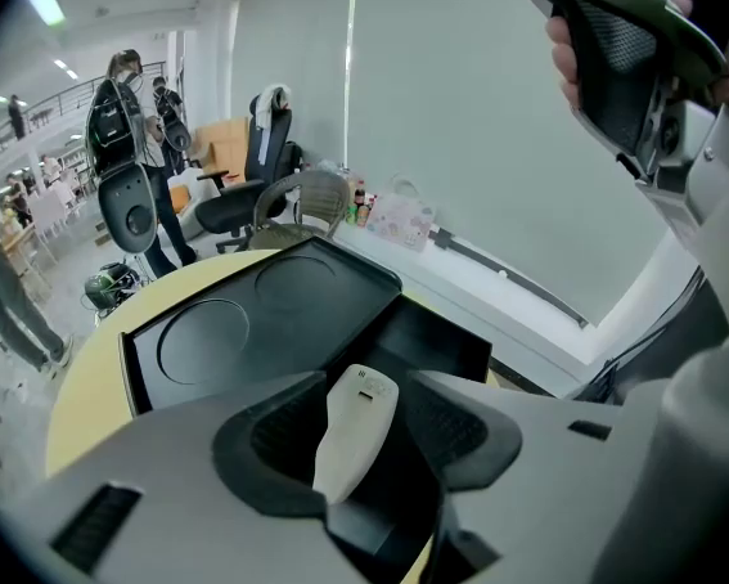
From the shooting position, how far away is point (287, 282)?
0.21 meters

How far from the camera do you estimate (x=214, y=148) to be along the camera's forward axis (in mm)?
2029

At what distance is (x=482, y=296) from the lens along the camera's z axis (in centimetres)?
82.0

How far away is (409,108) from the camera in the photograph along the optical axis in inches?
32.13

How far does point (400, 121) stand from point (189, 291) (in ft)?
4.19

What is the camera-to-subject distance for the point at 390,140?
98.8 cm

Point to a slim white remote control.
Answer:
[358,426]

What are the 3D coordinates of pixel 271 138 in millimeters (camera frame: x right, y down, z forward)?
(-636, -1034, 1021)

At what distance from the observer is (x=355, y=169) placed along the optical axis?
1.23 m

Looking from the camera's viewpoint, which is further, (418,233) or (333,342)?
(418,233)

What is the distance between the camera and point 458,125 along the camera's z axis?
0.73 m

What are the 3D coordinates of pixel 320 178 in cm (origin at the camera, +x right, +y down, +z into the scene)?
(-26.4, -67.7, 103.4)

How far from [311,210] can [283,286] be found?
3.697ft

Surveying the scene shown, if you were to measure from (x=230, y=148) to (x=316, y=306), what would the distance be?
2.85 m

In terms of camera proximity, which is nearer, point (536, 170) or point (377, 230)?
point (536, 170)

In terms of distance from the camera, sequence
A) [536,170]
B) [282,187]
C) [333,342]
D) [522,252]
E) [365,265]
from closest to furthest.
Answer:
[333,342]
[365,265]
[536,170]
[522,252]
[282,187]

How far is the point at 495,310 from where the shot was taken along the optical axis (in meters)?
0.78

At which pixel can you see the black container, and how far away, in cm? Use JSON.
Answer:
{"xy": [439, 344], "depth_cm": 22.0}

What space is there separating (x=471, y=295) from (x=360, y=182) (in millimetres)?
893
